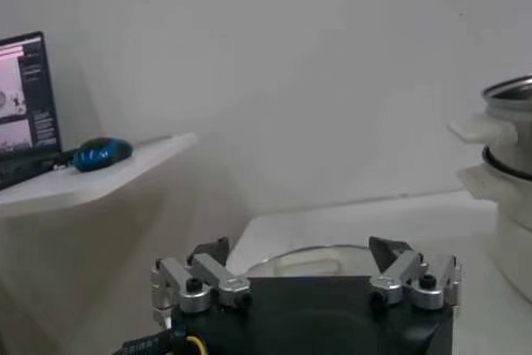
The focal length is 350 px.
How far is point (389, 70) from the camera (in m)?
0.662
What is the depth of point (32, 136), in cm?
72.9
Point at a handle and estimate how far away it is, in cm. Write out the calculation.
Location: (488, 131)
Endpoints: (448, 126), (516, 132)
Apparent span = √((516 - 448)² + (132 - 126)²) = 68 px
True span ≈ 7.1 cm
Depth = focal length × true span / apparent span = 350 × 7.1 / 68 = 36.5 cm
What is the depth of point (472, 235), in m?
0.526
